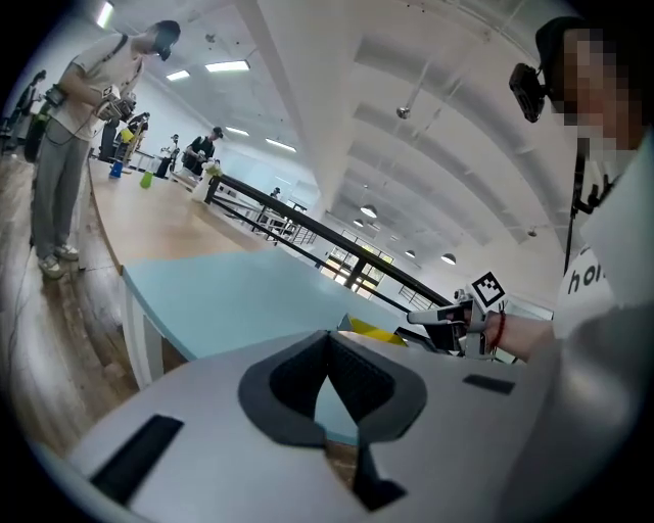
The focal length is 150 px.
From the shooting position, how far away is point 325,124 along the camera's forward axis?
2.212 metres

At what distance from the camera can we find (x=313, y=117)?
6.103 ft

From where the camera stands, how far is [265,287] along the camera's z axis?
1.374 ft

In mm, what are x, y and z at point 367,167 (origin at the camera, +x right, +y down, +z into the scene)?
(1202, -2708, 4069)

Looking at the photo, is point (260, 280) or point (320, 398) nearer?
point (320, 398)

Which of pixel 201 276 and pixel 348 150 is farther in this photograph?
pixel 348 150

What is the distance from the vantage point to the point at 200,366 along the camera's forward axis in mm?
51

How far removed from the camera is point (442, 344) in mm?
243

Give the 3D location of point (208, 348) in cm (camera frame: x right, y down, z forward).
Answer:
(-16.4, 12.6, 16.7)

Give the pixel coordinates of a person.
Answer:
(77, 152)

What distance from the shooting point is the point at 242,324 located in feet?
0.821

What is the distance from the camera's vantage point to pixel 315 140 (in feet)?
7.905

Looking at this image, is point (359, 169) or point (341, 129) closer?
point (341, 129)

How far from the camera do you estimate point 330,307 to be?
1.713ft

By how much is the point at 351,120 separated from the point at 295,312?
13.069ft

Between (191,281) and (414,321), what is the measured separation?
456 millimetres

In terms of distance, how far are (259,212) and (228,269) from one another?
7.323 ft

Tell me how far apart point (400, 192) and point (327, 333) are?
17.113 ft

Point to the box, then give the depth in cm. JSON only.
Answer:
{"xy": [374, 330], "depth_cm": 43.3}
